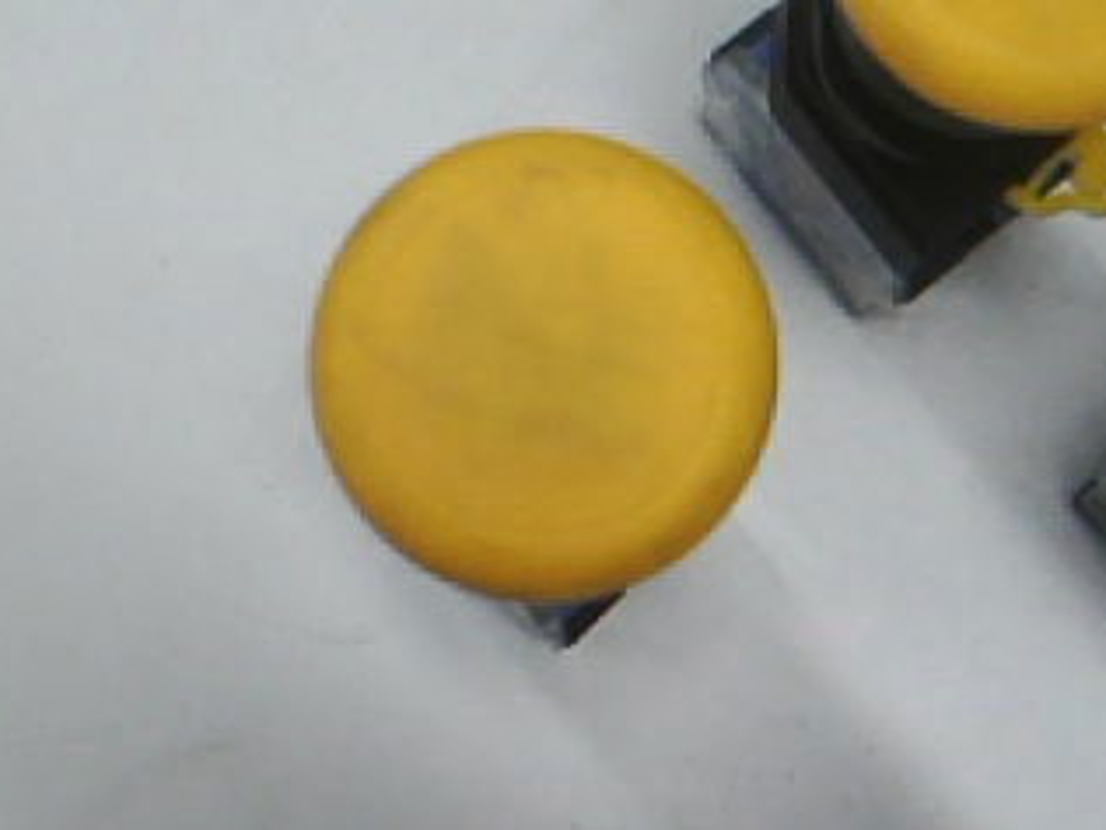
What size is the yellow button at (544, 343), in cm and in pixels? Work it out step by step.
Physical size: about 3.8 cm
Edge pixels: (544, 134), (544, 600)
Size in pixels = 600 - 134 = 466 px
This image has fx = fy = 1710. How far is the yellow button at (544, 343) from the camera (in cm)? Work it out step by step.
Distance from the camera = focal length * physical size / size in pixels = 1710 * 3.8 / 466 = 13.9 cm
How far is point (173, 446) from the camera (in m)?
0.208
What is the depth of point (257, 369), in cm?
21.0
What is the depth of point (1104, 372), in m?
0.215
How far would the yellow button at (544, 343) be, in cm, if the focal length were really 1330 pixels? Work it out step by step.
Distance from the camera = focal length * physical size / size in pixels = 1330 * 3.8 / 466 = 10.8 cm
